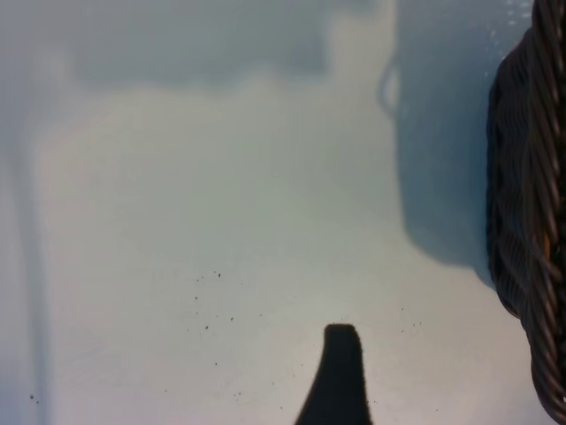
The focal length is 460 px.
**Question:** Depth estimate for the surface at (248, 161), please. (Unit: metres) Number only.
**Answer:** 0.275

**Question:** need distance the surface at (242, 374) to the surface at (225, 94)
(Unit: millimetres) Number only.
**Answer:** 177

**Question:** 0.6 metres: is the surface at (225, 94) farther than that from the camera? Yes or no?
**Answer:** no

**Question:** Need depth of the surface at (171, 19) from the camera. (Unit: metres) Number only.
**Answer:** 0.261

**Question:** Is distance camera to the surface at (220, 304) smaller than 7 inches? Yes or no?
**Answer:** no

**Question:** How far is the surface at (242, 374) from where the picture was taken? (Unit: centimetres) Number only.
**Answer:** 29.8

